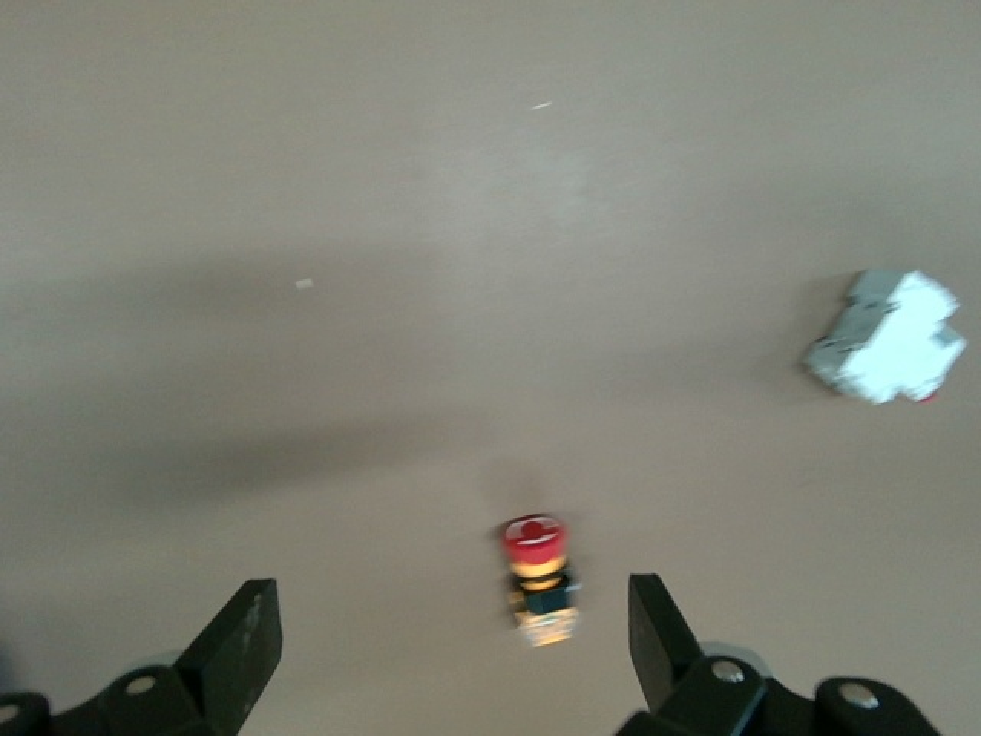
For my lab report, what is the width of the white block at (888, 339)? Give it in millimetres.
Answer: 75 mm
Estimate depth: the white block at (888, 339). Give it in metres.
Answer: 0.368 m
